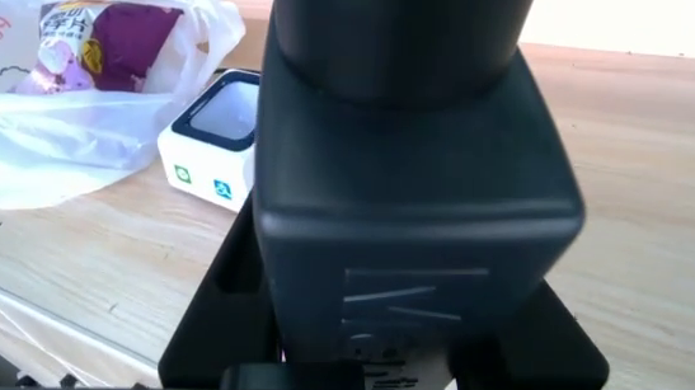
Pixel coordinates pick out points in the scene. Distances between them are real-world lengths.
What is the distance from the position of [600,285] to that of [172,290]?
0.294 metres

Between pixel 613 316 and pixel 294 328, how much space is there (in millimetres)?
270

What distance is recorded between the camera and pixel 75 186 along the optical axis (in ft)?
1.165

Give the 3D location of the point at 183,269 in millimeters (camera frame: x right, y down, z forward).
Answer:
(-123, 56, 304)

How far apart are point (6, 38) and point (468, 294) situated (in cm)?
62.3

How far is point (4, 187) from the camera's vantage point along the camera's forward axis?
1.132ft

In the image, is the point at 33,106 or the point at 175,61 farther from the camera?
the point at 175,61

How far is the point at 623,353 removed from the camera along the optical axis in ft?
0.831

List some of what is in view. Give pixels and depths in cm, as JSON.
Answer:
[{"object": "scanner", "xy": [215, 139], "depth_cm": 32.2}, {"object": "bottle", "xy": [413, 172], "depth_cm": 5.3}]

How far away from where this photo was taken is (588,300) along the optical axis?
27.9 centimetres

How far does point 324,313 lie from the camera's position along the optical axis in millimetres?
66

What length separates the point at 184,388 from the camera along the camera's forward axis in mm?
66

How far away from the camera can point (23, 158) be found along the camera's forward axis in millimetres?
335

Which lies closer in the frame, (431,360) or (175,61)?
(431,360)

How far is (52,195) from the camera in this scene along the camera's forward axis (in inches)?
14.00

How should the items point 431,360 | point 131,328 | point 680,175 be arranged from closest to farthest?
point 431,360, point 131,328, point 680,175

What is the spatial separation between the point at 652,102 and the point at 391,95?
507 millimetres

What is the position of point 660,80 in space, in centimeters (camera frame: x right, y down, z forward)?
(35.0, -12.9, 47.7)
